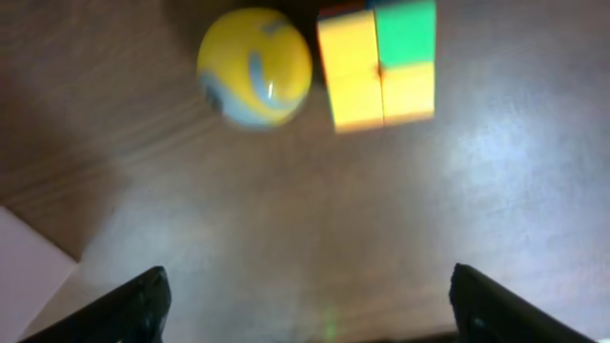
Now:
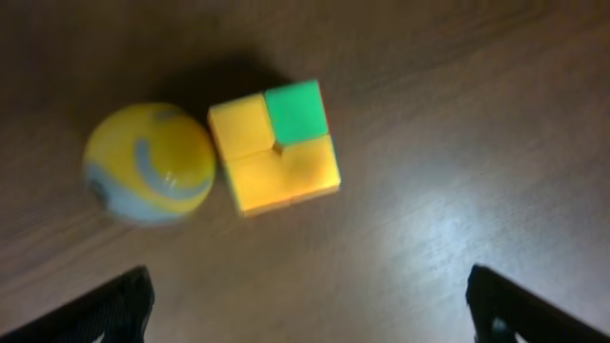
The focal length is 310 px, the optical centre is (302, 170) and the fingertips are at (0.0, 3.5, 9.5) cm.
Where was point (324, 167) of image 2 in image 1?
[421, 92]
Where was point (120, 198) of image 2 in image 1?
[232, 105]
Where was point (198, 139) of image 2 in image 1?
[300, 51]
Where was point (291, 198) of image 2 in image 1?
[382, 118]
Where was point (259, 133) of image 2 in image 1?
[363, 53]
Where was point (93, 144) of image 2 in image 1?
[207, 52]
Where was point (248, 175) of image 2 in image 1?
[346, 93]
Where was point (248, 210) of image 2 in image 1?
[341, 123]
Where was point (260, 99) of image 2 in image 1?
[370, 18]
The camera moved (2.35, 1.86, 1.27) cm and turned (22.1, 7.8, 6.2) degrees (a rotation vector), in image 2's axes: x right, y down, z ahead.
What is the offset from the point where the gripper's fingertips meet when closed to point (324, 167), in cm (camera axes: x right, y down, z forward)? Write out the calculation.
In image 1: (421, 92)
Lens distortion: small
Corrected for the turn = (421, 92) rotated by (-22.1, -7.8, -6.2) degrees = (370, 205)
Disparity in x = 370 - 324 = 46 px
Pixels from centre = 370 - 302 = 68 px
Depth = (focal length · move right - pixels from centre · move ahead) / disparity = (310 · 2.35 - 68 · 1.27) / 46 = (728.5 - 86.36) / 46 = 642.14 / 46 = 14.0 cm
Right of the camera = (x - centre x) · depth / focal length = (324 - 302) · 14.0 / 310 = 1.0 cm
Down from the camera = (y - centre y) · depth / focal length = (167 - 170) · 14.0 / 310 = -0.1 cm
From the fingertips = (right, down, depth) - fingertips = (1.0, -0.1, 14.0) - (0.0, 3.5, 9.5) = (1.0, -3.6, 4.5) cm
Would the fingertips close on that exact spot? no
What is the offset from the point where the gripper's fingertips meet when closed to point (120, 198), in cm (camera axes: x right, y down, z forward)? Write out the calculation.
In image 1: (232, 105)
Lens distortion: small
Corrected for the turn = (232, 105) rotated by (-22.1, -7.8, -6.2) degrees = (185, 237)
Disparity in x = 185 - 120 = 65 px
Pixels from centre = 185 - 302 = -117 px
Depth = (focal length · move right - pixels from centre · move ahead) / disparity = (310 · 2.35 - (-117) · 1.27) / 65 = (728.5 - (-148.59)) / 65 = 877.09 / 65 = 13.5 cm
Right of the camera = (x - centre x) · depth / focal length = (120 - 302) · 13.5 / 310 = -7.9 cm
Down from the camera = (y - centre y) · depth / focal length = (198 - 170) · 13.5 / 310 = 1.2 cm
From the fingertips = (right, down, depth) - fingertips = (-7.9, 1.2, 13.5) - (0.0, 3.5, 9.5) = (-7.9, -2.3, 4.0) cm
Would the fingertips close on that exact spot? no
